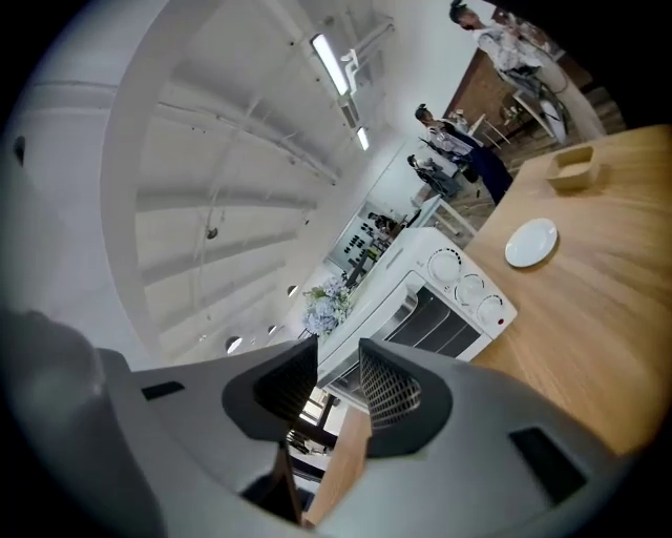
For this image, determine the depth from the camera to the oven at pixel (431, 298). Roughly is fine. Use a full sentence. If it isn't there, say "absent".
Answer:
The camera is separated from the oven at pixel (431, 298) by 0.2 metres.
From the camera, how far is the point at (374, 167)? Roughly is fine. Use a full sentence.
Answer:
Looking through the camera, the point at (374, 167) is about 5.1 metres away.
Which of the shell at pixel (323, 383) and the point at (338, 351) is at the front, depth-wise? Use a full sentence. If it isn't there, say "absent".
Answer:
absent
